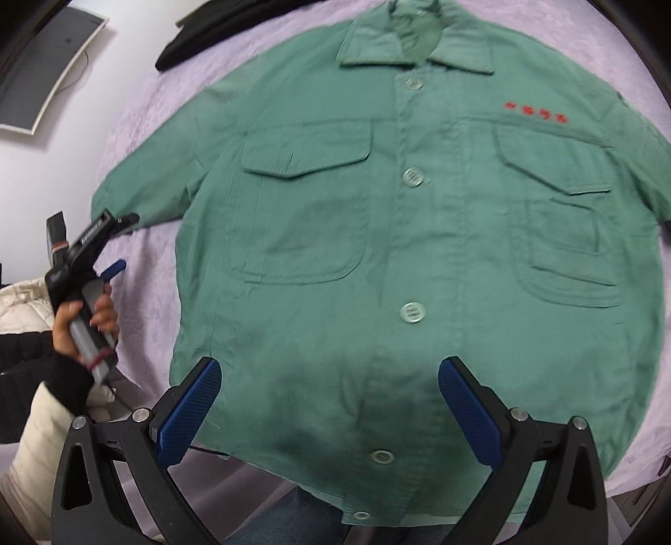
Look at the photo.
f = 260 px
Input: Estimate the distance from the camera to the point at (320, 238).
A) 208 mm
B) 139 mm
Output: A
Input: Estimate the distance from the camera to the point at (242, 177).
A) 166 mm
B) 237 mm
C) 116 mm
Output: B
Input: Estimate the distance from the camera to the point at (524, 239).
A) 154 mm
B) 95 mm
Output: A
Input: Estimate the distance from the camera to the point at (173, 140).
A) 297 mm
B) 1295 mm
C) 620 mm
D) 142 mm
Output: A
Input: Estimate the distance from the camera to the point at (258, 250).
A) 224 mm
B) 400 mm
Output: A
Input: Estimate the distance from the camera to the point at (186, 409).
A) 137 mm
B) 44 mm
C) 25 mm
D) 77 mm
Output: D
